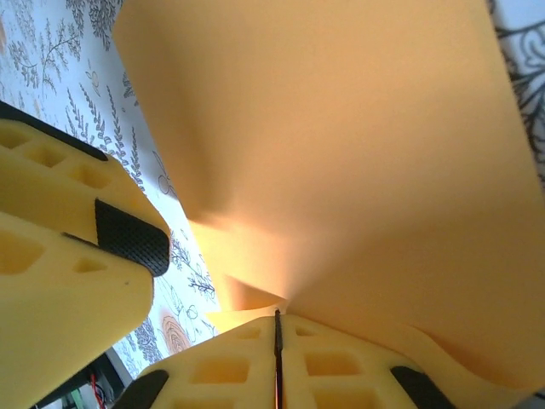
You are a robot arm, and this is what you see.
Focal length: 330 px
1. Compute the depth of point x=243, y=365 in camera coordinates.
7.0 cm
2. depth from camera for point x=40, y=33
21.4 cm
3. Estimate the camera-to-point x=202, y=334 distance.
14.3 cm
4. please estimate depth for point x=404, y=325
6.5 cm
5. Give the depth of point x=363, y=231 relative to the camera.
6.6 cm
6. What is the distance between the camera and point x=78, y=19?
15.7 cm
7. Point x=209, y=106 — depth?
9.3 cm
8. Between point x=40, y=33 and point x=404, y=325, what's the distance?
26.9 cm
